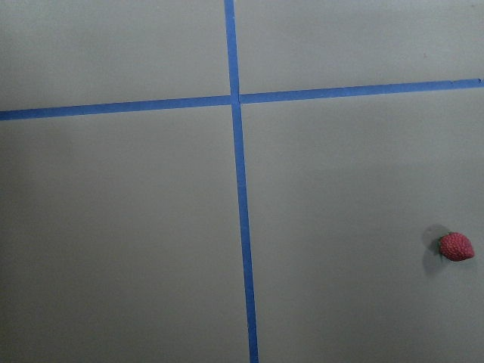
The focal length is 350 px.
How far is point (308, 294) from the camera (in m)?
0.398
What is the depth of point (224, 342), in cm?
40.2
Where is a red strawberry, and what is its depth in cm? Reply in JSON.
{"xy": [456, 247], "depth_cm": 36.8}
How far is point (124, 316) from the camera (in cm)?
39.7
